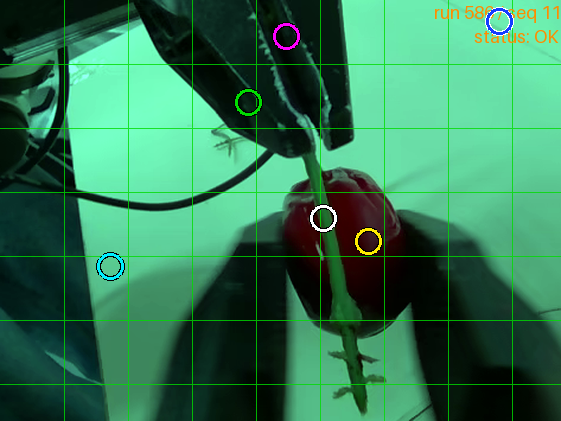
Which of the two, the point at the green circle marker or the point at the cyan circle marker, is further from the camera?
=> The point at the cyan circle marker.
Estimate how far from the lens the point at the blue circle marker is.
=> About 379mm.
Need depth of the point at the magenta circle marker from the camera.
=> About 68mm.
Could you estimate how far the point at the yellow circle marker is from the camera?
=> About 78mm.
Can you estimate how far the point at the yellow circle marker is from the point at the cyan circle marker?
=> About 314mm.
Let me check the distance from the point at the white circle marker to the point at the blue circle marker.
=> About 388mm.
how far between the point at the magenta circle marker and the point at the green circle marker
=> About 11mm.
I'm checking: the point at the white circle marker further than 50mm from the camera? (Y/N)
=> Y.
